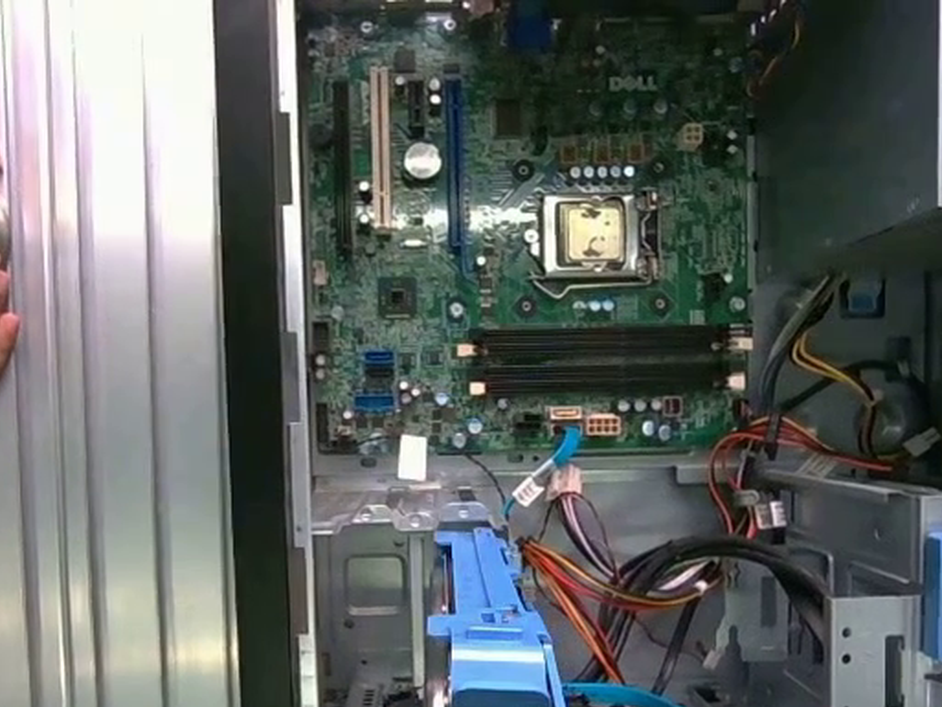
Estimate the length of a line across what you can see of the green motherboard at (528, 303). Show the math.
True size ≈ 21.9 cm
Opposite edges: (527, 47), (530, 446)
Size in the image = sqrt((530 - 527)^2 + (446 - 47)^2) = 399 px
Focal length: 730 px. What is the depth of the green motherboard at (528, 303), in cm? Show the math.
Depth = focal length * true size / size in the image = 730 * 21.9 / 399 = 40.1 cm
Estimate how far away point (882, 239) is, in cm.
30.9
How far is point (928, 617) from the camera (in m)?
0.264
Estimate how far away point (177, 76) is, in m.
0.412
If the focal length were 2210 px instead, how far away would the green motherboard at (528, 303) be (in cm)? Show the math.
Depth = focal length * true size / size in the image = 2210 * 21.9 / 399 = 121.3 cm
